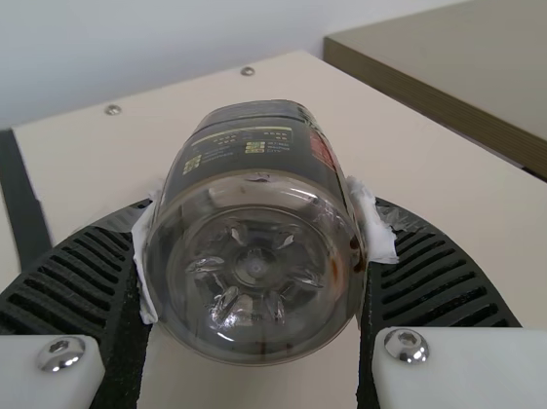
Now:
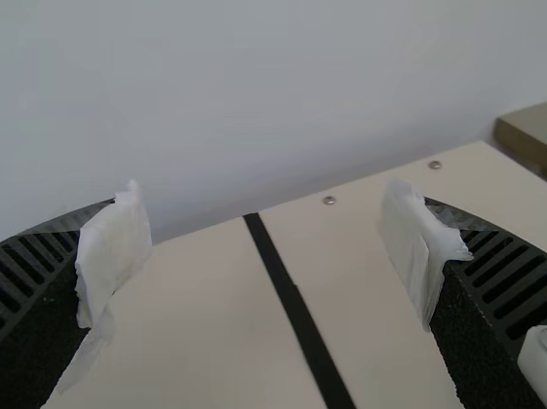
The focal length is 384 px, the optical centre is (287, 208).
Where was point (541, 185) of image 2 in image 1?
[358, 85]
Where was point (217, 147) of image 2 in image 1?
out of view
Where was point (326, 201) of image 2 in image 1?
[109, 110]
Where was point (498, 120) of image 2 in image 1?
[326, 39]
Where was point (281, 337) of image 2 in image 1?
out of view
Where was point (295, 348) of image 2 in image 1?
[13, 276]
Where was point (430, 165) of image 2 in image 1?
[242, 71]
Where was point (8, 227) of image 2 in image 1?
out of view
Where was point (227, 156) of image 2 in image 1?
out of view
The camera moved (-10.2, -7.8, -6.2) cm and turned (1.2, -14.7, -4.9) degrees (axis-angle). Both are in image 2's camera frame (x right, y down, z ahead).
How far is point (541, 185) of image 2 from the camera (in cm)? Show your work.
Match in image 1: (358, 85)
Lens distortion: small
Without the rotation = (358, 85) rotated by (-1.2, 14.7, 4.9) degrees = (478, 95)
Parallax in y = 95 - 185 = -90 px
Pixels from centre = 95 - 208 = -113 px
Depth = (focal length * move down - pixels from centre * move ahead) / parallax = (384 * (-7.8) - (-113) * (-6.2)) / (-90) = (-2995.2 - 700.6) / (-90) = -3695.8 / (-90) = 41.1 cm
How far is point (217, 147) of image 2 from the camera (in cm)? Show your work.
Match in image 1: out of view, so can't triangulate
Depth ~ 41.6 cm
